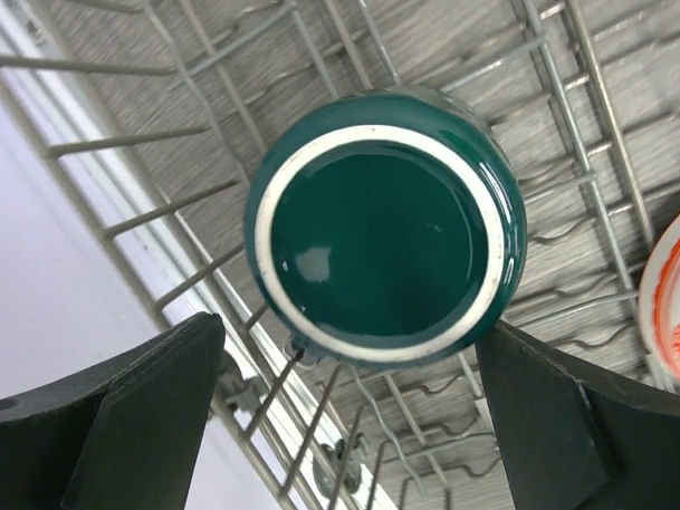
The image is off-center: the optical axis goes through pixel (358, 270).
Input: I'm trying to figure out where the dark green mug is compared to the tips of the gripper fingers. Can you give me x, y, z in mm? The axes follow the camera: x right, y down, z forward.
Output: [11, -33, -30]
